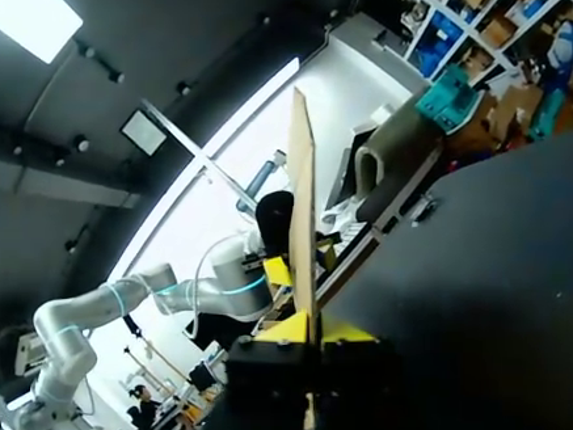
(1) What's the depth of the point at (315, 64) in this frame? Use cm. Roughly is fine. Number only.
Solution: 338
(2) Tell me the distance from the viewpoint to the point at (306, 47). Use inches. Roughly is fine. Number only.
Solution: 129
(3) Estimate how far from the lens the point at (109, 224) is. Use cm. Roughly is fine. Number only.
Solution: 340
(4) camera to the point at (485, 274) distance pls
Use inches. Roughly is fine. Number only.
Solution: 11
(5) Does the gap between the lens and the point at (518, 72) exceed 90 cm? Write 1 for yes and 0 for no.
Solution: 1
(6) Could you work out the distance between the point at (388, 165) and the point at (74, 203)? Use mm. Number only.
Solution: 3603
